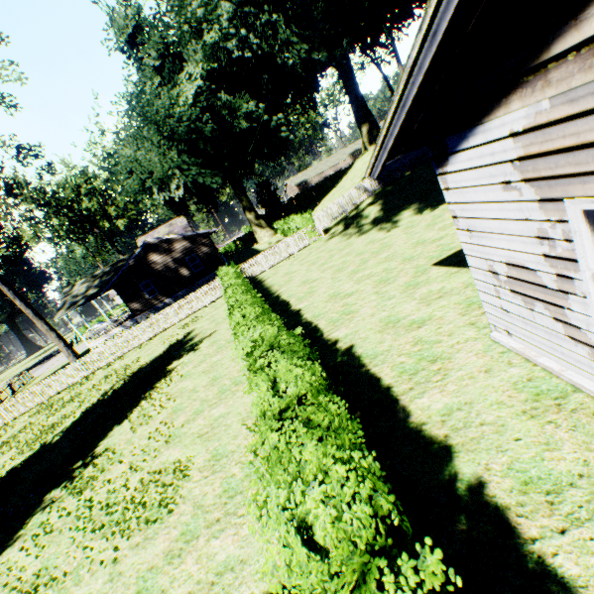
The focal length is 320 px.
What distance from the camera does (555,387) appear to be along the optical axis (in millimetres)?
4397

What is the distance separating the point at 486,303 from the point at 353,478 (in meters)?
4.21

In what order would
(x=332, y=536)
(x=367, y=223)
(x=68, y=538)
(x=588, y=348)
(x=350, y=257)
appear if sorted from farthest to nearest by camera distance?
(x=367, y=223) → (x=350, y=257) → (x=68, y=538) → (x=588, y=348) → (x=332, y=536)

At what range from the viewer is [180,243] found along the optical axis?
3053 cm

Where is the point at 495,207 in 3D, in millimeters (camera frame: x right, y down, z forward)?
(2536, -1136, 4098)

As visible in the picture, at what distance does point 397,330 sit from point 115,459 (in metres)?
8.63

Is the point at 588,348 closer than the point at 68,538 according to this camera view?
Yes

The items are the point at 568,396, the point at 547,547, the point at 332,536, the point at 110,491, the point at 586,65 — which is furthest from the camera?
the point at 110,491

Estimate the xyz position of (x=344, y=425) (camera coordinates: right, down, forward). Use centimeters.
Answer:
(52, 139, 339)

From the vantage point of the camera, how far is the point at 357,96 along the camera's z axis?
36506mm

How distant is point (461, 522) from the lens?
3.51m

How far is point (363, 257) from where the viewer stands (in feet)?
47.8

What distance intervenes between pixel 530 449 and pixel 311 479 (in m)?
2.97

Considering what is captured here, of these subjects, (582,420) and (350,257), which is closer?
(582,420)

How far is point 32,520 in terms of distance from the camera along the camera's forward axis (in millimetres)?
8233

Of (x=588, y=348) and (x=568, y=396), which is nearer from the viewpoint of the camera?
(x=588, y=348)

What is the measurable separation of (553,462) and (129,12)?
40286mm

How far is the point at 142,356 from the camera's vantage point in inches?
753

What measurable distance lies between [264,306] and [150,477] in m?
4.91

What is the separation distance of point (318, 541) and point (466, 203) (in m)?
4.54

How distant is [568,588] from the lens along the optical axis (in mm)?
2688

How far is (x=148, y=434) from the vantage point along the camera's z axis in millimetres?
9325

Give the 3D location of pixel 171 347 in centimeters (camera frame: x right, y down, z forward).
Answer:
(-699, 282, 1752)
